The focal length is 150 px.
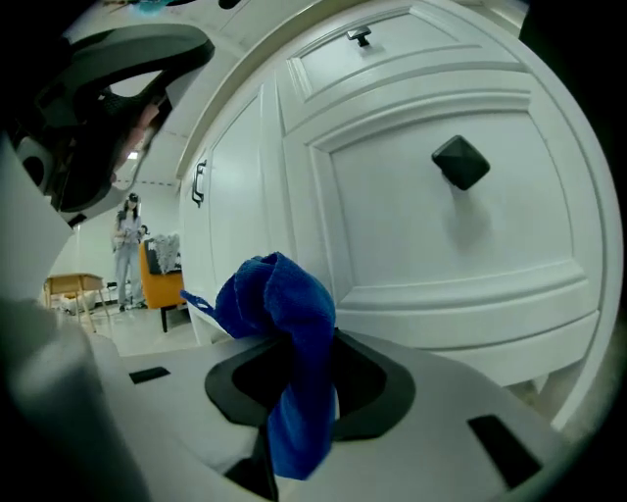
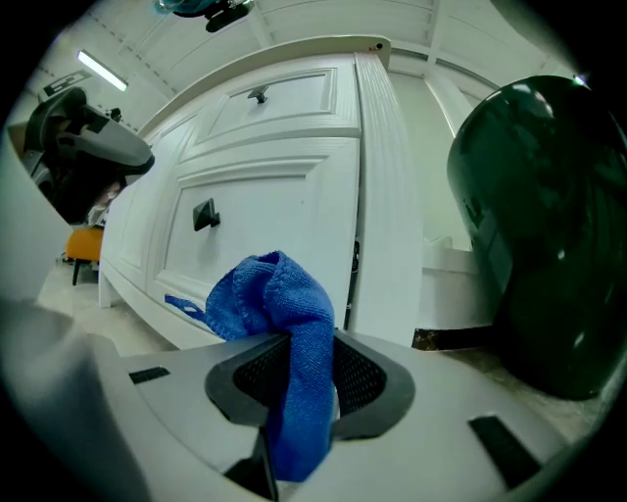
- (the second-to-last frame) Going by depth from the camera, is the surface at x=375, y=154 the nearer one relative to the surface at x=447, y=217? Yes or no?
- no
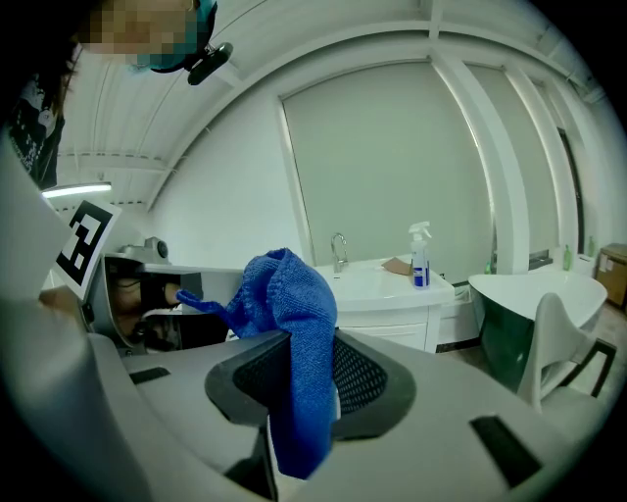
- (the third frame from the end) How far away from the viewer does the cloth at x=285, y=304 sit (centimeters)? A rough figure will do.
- 9 centimeters.
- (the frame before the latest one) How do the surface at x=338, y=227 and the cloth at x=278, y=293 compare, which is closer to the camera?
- I'd say the cloth at x=278, y=293.
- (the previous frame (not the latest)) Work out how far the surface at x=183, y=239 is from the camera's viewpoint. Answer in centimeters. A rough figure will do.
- It's 16 centimeters away.
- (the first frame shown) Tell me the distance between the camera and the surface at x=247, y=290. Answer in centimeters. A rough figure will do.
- The depth is 9 centimeters.
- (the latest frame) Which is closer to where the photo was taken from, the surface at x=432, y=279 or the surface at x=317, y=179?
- The surface at x=432, y=279, it seems.
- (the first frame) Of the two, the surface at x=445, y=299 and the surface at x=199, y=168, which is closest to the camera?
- That would be the surface at x=445, y=299.
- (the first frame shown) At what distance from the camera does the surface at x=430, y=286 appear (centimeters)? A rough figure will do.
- 9 centimeters or so.
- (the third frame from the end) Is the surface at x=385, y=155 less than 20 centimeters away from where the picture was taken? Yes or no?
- yes
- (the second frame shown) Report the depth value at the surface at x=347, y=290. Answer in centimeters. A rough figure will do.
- Roughly 11 centimeters.
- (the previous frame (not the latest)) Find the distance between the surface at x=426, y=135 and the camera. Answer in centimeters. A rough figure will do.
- Around 78 centimeters.
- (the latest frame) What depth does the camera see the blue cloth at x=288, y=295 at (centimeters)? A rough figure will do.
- Estimated at 10 centimeters.
